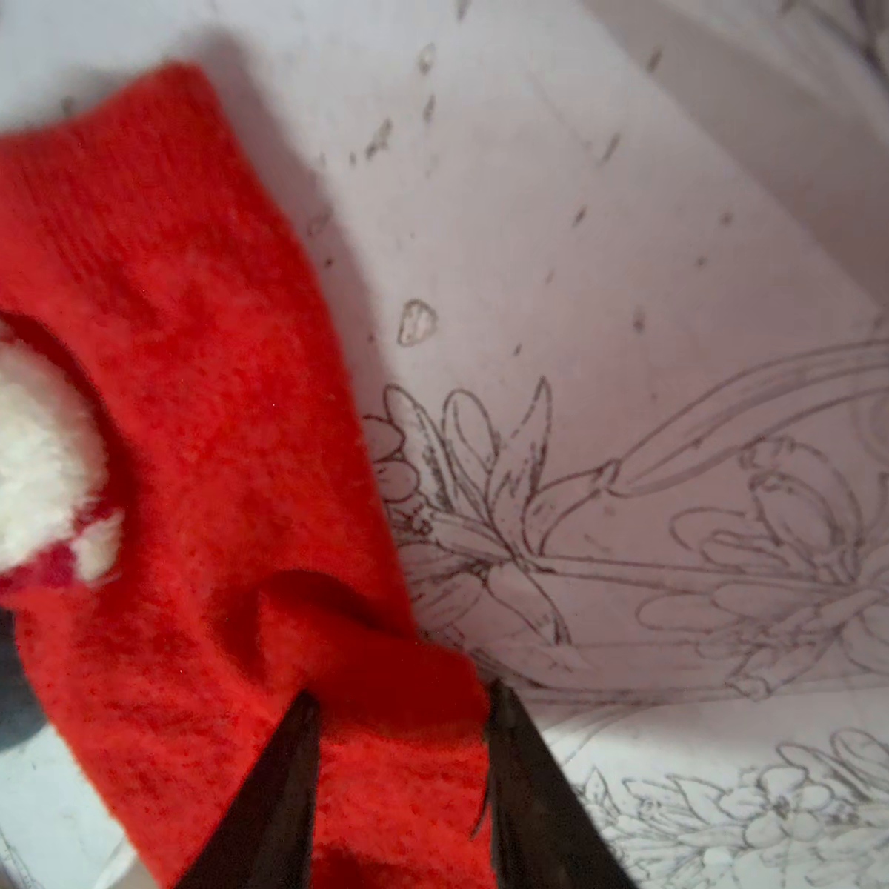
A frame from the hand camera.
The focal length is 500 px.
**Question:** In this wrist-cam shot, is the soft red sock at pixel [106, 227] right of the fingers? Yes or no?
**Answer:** No.

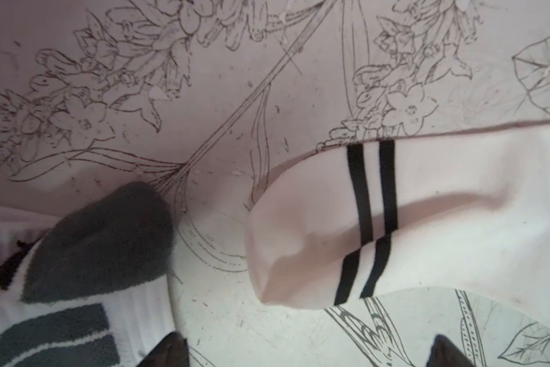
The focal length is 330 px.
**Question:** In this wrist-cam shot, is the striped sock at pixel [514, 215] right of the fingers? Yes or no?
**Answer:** Yes.

